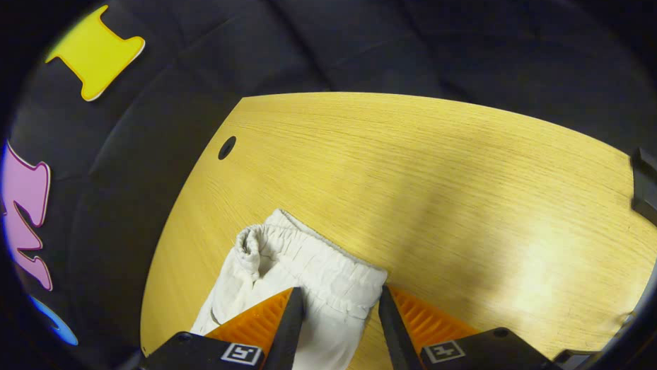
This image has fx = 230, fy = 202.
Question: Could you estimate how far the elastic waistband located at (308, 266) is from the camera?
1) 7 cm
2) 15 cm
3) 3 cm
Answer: 2) 15 cm

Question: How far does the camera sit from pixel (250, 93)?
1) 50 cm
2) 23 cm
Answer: 1) 50 cm

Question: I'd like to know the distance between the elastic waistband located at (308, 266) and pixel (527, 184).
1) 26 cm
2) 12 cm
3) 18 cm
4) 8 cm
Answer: 3) 18 cm

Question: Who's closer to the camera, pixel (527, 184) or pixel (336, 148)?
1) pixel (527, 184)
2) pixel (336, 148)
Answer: 1) pixel (527, 184)

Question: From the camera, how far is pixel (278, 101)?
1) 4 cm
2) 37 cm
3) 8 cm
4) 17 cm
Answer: 2) 37 cm

